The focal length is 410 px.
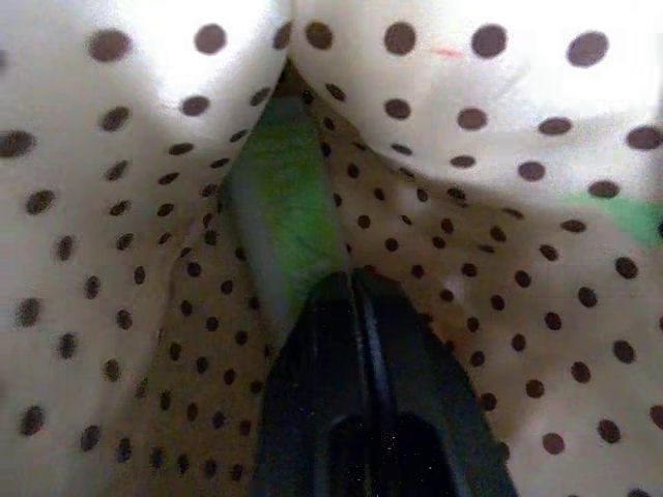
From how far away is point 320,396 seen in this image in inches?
2.45

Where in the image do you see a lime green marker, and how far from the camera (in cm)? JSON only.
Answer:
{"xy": [285, 217], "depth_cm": 9.4}

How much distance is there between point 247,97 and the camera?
0.072 metres

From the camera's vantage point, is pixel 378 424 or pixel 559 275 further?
pixel 559 275

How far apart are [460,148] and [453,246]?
31 mm

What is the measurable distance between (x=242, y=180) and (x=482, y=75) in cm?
5.8

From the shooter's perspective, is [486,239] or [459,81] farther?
[486,239]

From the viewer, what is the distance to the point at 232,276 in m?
0.110

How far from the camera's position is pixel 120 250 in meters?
0.082

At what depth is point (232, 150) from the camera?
8.9 cm

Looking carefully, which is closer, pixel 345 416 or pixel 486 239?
pixel 345 416

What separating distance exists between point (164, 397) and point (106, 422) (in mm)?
17

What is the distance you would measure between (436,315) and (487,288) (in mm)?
15

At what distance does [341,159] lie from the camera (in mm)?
100

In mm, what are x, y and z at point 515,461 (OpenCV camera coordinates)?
(39, 45, 84)

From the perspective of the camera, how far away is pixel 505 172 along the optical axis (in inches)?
2.98

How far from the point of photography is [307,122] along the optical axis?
0.303 feet

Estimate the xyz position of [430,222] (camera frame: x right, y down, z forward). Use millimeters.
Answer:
(26, -6, 101)
